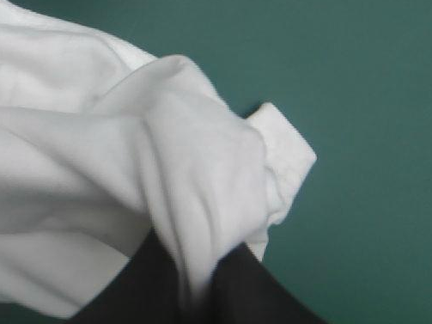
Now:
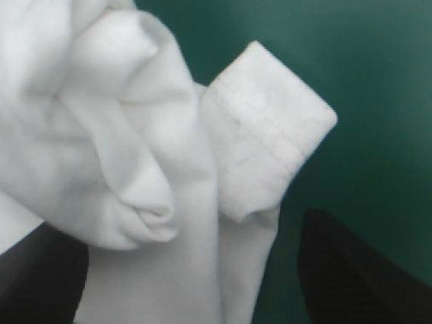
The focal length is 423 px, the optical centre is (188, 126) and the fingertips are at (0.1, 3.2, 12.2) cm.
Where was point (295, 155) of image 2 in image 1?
[297, 181]
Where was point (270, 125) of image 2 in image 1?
[281, 160]
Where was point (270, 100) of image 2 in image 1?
[280, 144]
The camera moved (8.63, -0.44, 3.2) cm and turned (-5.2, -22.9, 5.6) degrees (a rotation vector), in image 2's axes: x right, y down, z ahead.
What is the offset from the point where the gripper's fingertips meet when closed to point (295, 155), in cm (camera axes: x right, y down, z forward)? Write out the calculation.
Same point in image 1: (297, 181)
Lens distortion: small
Corrected for the turn = (297, 181) rotated by (5.2, 22.9, -5.6) degrees = (513, 127)
Disparity in x = 513 - 295 = 218 px
Pixels from centre = 513 - 188 = 325 px
Depth = (focal length * move right - pixels from centre * move ahead) / disparity = (423 * 8.63 - 325 * 3.2) / 218 = (3650.49 - 1040) / 218 = 2610.49 / 218 = 12.0 cm
Right of the camera = (x - centre x) * depth / focal length = (295 - 188) * 12.0 / 423 = 3.0 cm
Down from the camera = (y - centre y) * depth / focal length = (155 - 126) * 12.0 / 423 = 0.8 cm
From the fingertips = (right, down, depth) - fingertips = (3.0, 0.8, 12.0) - (0.1, 3.2, 12.2) = (2.9, -2.4, -0.2) cm
Between the fingers? no
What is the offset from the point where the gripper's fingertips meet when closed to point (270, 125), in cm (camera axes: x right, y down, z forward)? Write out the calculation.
Same point in image 1: (281, 160)
Lens distortion: small
Corrected for the turn = (281, 160) rotated by (5.2, 22.9, -5.6) degrees = (488, 103)
Disparity in x = 488 - 270 = 218 px
Pixels from centre = 488 - 188 = 300 px
Depth = (focal length * move right - pixels from centre * move ahead) / disparity = (423 * 8.63 - 300 * 3.2) / 218 = (3650.49 - 960) / 218 = 2690.49 / 218 = 12.3 cm
Right of the camera = (x - centre x) * depth / focal length = (270 - 188) * 12.3 / 423 = 2.4 cm
Down from the camera = (y - centre y) * depth / focal length = (125 - 126) * 12.3 / 423 = 0.0 cm
From the fingertips = (right, down, depth) - fingertips = (2.4, 0.0, 12.3) - (0.1, 3.2, 12.2) = (2.3, -3.2, 0.1) cm
Between the fingers? no
